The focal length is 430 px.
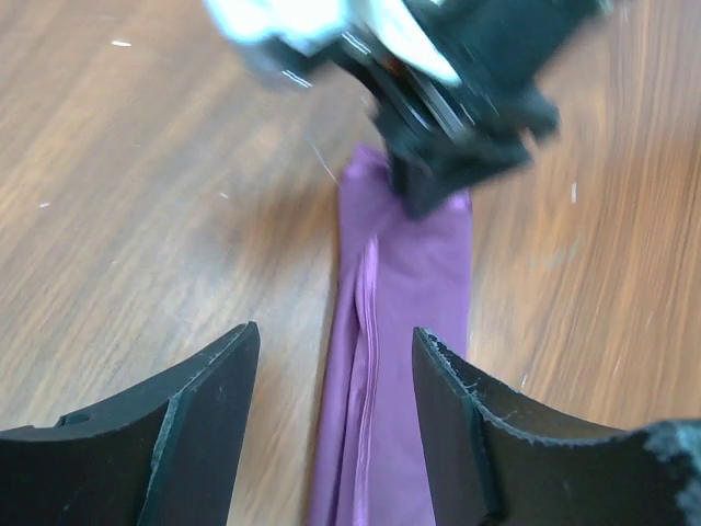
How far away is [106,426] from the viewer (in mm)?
66

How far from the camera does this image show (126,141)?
0.826 ft

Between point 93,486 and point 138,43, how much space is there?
0.954 ft

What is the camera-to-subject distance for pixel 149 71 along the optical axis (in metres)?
0.27

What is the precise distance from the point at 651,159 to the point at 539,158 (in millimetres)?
114

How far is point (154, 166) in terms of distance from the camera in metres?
0.25

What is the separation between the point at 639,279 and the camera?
1.073 ft

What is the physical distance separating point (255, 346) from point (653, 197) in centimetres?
35.6

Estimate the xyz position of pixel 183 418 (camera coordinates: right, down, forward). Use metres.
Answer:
(-0.034, 0.030, 0.084)

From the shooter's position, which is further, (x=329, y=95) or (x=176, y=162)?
(x=329, y=95)

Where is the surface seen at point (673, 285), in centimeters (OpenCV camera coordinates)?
(25.0, 1.5, 33.5)

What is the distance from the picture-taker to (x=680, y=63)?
15.67 inches

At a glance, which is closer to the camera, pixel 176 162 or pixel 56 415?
pixel 56 415

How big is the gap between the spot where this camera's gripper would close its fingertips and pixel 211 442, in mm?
57

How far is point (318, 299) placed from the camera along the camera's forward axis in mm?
260

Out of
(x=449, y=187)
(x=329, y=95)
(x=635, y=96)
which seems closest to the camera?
(x=449, y=187)

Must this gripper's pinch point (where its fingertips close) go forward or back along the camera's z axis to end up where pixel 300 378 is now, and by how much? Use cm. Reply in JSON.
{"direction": "forward", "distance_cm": 9.9}

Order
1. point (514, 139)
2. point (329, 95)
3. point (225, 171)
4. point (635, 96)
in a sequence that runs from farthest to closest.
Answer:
point (635, 96) → point (329, 95) → point (225, 171) → point (514, 139)

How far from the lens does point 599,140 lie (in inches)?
13.75

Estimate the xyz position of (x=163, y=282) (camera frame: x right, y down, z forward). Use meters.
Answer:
(-0.109, 0.009, 0.240)

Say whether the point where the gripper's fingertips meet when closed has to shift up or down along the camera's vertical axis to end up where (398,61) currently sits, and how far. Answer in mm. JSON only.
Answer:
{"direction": "up", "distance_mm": 101}

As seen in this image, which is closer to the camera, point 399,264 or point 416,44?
point 416,44

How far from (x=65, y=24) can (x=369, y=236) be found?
0.744 feet

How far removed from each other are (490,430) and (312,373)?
0.19 metres

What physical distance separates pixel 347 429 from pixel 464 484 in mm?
164

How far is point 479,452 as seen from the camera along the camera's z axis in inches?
2.83

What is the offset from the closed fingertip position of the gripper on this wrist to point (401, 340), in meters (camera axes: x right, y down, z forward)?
(0.035, 0.021, 0.113)
